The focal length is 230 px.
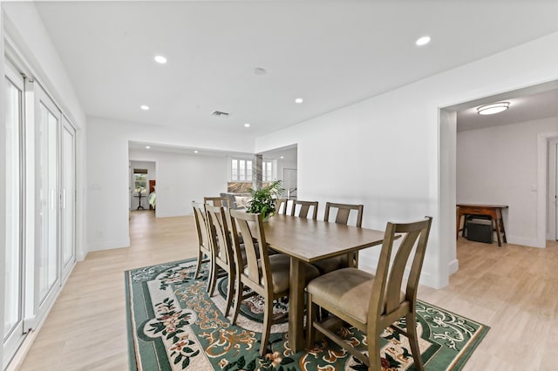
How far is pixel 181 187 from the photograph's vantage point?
852 cm

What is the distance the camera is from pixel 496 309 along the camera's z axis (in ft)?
7.12

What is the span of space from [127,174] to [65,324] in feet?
10.2

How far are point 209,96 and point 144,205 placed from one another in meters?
10.0

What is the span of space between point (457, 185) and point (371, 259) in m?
3.86

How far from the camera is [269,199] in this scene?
8.61ft

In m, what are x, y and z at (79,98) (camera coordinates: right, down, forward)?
(-2.95, -1.28, 3.36)

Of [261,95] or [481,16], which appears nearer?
[481,16]

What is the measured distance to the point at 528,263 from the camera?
346 centimetres

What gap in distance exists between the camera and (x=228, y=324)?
75.2 inches

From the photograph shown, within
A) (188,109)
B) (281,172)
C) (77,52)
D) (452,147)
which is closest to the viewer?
(77,52)

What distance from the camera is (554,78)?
1926 mm

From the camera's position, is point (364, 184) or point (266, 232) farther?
point (364, 184)

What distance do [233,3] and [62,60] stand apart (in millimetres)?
2048

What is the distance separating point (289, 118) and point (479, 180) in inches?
182

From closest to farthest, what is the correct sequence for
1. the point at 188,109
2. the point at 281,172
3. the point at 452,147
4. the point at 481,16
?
1. the point at 481,16
2. the point at 452,147
3. the point at 188,109
4. the point at 281,172

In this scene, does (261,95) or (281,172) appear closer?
(261,95)

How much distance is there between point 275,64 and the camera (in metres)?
2.42

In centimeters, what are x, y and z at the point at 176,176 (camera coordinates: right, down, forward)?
(-381, -34, 843)

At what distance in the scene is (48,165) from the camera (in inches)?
92.3

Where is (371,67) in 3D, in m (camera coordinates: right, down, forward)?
(1.01, -1.29, 2.47)

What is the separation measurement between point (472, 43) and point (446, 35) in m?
0.34

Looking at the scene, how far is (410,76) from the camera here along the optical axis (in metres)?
2.68
